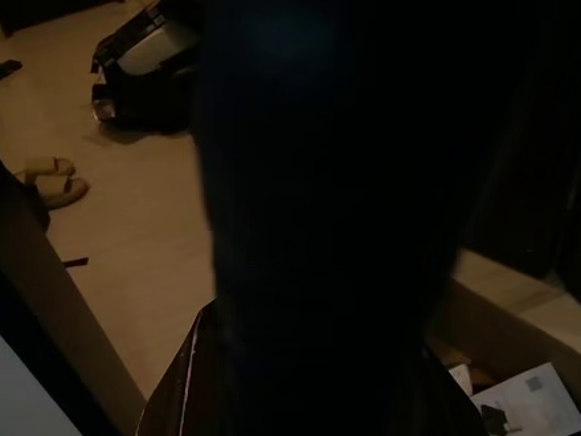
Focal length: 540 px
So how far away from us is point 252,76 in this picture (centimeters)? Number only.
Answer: 6.1
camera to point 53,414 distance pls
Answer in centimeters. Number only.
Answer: 47.5
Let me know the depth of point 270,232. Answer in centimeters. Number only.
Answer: 6.6
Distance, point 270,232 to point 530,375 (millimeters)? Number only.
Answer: 755
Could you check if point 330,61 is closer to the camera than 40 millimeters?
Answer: no
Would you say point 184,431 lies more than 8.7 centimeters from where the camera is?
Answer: no
